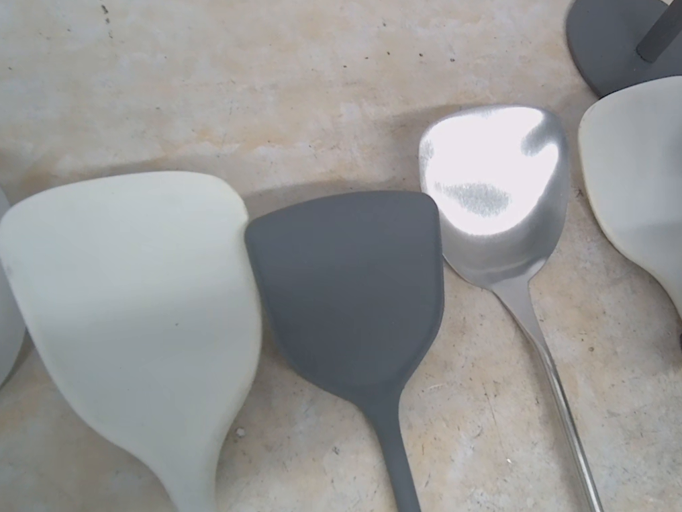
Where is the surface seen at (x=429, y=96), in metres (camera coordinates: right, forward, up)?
(0.061, 0.302, 0.099)

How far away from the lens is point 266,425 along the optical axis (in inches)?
8.53

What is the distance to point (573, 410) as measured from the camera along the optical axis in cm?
23.2

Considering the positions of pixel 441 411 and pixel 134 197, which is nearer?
pixel 134 197

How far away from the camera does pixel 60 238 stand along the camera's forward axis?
0.637ft

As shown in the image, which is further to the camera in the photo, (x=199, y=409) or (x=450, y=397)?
(x=450, y=397)

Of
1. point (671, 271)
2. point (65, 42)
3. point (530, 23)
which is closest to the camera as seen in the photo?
point (671, 271)

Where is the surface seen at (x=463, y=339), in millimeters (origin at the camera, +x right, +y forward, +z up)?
(69, 241, -44)

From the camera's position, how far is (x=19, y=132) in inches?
10.28

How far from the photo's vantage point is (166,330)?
20.2 cm

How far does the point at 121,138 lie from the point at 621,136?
29.0 centimetres

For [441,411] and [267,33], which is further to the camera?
[267,33]

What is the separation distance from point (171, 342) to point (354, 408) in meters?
0.088

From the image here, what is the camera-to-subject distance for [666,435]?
0.231 meters

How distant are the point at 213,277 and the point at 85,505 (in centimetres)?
10.1

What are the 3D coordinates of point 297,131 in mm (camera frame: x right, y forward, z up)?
(-23, 280, 68)

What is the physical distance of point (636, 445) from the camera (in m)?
0.228

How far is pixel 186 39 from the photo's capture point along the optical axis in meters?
0.295

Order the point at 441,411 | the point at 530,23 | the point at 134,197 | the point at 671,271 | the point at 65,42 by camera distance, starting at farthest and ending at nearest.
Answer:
1. the point at 530,23
2. the point at 65,42
3. the point at 671,271
4. the point at 441,411
5. the point at 134,197

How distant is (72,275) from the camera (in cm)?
19.4

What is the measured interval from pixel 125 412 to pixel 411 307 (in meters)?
0.129

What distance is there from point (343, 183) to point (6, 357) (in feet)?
0.562

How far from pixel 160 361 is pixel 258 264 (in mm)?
55
